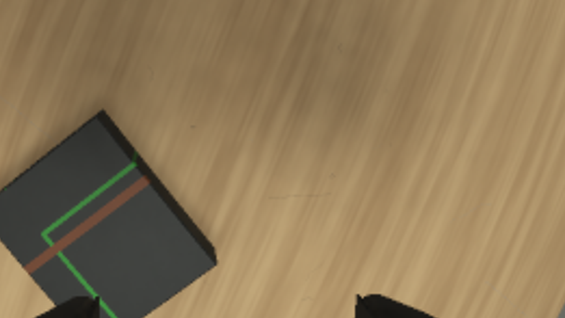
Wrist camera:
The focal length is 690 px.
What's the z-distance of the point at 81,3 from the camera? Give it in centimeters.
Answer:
27.2 cm
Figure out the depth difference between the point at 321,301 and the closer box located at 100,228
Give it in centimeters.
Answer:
4.5 cm
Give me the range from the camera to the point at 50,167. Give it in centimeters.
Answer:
25.9 cm
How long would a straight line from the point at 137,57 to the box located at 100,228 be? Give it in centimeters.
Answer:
7.3 cm
